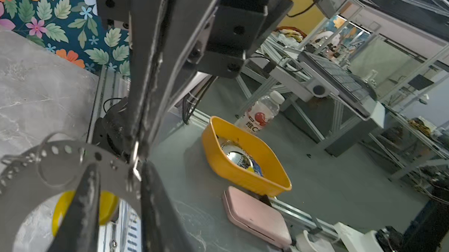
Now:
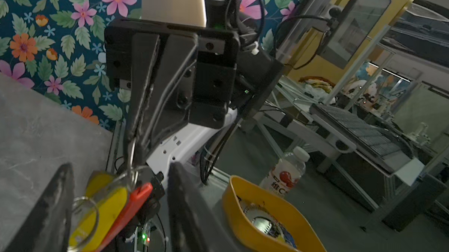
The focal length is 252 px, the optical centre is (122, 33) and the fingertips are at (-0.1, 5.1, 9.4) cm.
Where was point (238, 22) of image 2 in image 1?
out of view
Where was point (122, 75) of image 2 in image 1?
[118, 17]
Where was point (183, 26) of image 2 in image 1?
out of view
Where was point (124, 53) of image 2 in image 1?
out of view
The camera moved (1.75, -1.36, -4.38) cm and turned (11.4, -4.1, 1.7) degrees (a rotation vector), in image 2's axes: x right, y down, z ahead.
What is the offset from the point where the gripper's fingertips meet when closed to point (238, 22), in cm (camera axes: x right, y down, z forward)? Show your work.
Same point in image 1: out of view, so can't triangulate
Estimated depth ≈ 29.9 cm
Right of the camera = (x - centre x) · depth / focal length = (238 - 122) · 29.9 / 252 = 13.8 cm
Down from the camera = (y - centre y) · depth / focal length = (22 - 33) · 29.9 / 252 = -1.3 cm
From the fingertips = (right, down, depth) - fingertips = (13.8, -1.3, 29.9) - (-0.1, 5.1, 9.4) = (13.9, -6.4, 20.5) cm
Between the fingers? no
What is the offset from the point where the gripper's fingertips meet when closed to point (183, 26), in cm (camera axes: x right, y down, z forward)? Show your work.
Same point in image 1: out of view, so can't triangulate
Estimated depth ≈ 19.6 cm
Right of the camera = (x - centre x) · depth / focal length = (183 - 122) · 19.6 / 252 = 4.7 cm
Down from the camera = (y - centre y) · depth / focal length = (26 - 33) · 19.6 / 252 = -0.5 cm
From the fingertips = (right, down, depth) - fingertips = (4.7, -0.5, 19.6) - (-0.1, 5.1, 9.4) = (4.8, -5.6, 10.2) cm
Between the fingers? no
